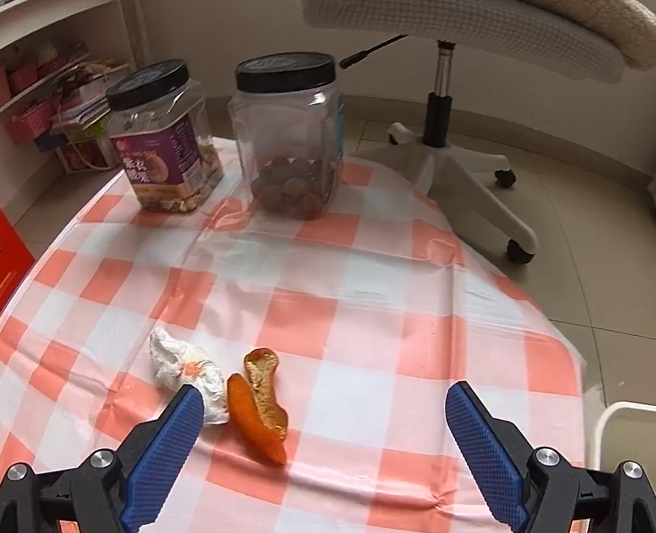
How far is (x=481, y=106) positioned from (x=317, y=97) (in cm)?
100.6

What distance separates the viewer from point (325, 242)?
0.33 metres

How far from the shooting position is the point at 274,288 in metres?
0.29

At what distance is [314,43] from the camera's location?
3.170 feet

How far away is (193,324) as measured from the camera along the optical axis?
271 mm

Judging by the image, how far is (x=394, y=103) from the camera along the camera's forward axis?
108.5cm

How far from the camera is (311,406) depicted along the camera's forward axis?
223 millimetres

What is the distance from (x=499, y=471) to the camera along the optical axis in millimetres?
65

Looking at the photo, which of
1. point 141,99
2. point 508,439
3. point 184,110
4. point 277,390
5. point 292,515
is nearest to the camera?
point 508,439

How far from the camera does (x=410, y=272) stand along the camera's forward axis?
0.30 metres

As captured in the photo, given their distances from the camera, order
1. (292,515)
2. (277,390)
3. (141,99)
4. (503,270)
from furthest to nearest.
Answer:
(503,270)
(141,99)
(277,390)
(292,515)

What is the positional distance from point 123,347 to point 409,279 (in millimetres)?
263

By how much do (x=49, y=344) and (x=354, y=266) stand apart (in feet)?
1.07

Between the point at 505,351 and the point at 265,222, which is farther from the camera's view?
the point at 265,222

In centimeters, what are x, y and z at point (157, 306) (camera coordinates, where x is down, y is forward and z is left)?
(3.5, 28.4, 15.8)

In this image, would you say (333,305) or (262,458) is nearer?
(262,458)

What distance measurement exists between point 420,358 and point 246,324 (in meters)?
0.14

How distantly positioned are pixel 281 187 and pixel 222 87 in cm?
105.4

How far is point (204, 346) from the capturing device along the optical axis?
25.7 cm

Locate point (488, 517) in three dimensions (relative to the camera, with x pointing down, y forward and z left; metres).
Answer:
(0.162, 0.158, -0.108)

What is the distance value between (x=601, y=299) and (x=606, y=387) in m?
0.23

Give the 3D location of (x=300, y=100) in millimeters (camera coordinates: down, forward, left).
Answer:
(-145, 268, 23)

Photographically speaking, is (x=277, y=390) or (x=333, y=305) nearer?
(x=277, y=390)
